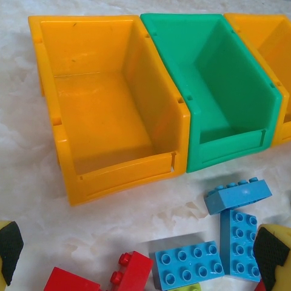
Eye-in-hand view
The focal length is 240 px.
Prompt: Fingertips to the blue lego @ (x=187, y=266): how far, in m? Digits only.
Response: 0.150

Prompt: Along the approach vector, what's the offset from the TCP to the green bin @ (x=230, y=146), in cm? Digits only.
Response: 17.2

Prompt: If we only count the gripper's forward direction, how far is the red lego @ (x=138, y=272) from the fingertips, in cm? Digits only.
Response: 5.9

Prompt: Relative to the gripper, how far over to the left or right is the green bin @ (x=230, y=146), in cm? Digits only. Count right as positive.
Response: 10.5

